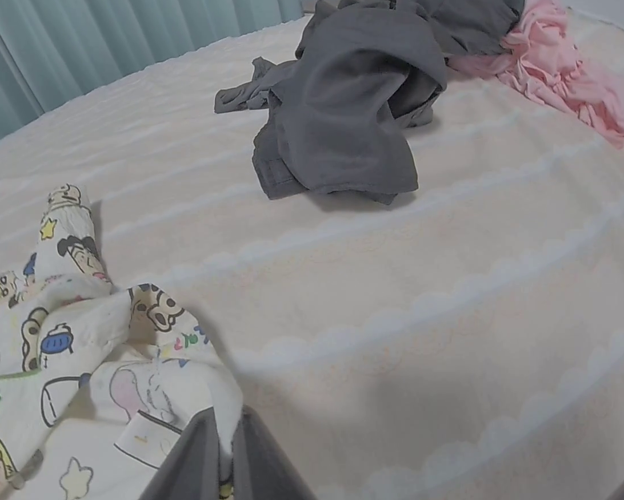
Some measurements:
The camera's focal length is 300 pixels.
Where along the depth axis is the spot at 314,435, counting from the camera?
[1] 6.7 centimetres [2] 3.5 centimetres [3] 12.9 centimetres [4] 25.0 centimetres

[3] 12.9 centimetres

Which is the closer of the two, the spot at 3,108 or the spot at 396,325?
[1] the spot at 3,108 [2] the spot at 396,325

[2] the spot at 396,325

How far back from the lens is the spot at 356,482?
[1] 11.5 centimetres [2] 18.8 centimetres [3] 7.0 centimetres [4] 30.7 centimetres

[1] 11.5 centimetres

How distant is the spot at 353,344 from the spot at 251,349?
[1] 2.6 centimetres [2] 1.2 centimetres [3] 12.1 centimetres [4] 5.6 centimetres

[4] 5.6 centimetres

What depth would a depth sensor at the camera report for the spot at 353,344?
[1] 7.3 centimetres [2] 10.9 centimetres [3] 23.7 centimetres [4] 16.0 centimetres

[4] 16.0 centimetres

